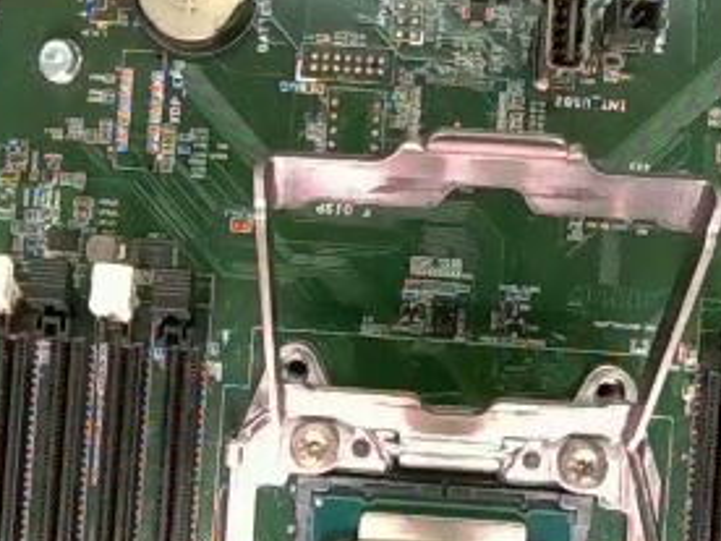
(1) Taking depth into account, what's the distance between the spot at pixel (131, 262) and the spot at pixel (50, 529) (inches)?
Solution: roughly 1.9 in
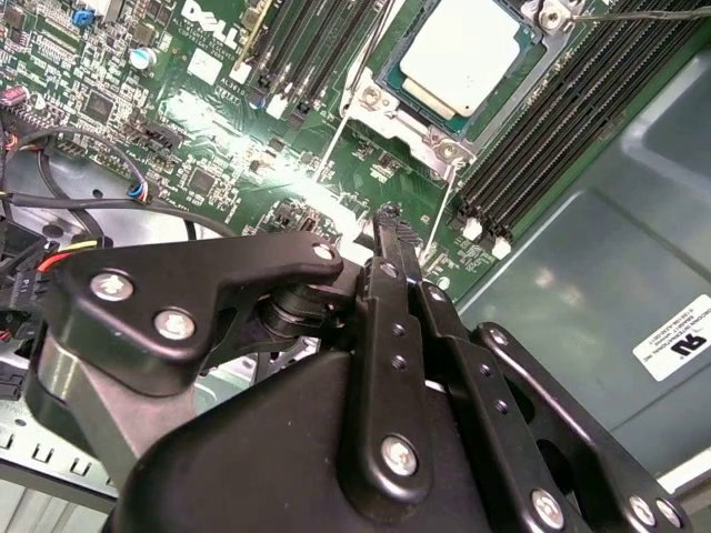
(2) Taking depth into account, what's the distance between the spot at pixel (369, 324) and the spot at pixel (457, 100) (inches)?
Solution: roughly 5.7 in
